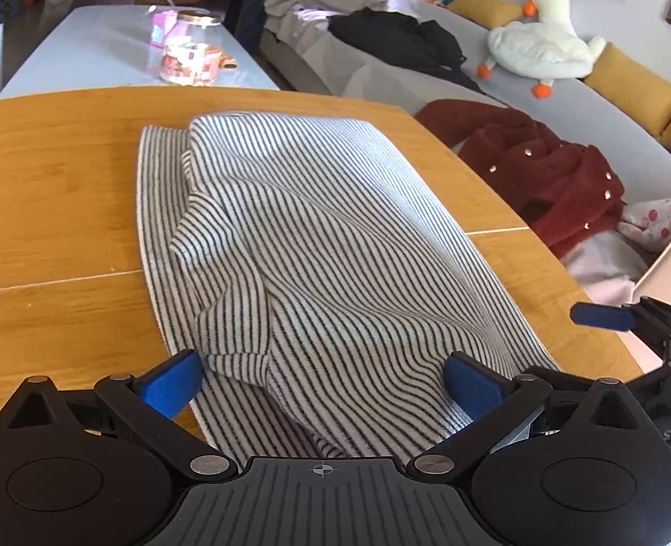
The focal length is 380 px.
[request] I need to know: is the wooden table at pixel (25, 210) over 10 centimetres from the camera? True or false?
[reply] True
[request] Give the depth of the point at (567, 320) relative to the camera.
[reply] Its depth is about 28.7 centimetres.
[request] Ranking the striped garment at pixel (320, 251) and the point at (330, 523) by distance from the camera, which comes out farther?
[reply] The striped garment at pixel (320, 251), by depth.
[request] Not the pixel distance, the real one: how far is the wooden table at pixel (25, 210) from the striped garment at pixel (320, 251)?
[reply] About 18.8 centimetres.
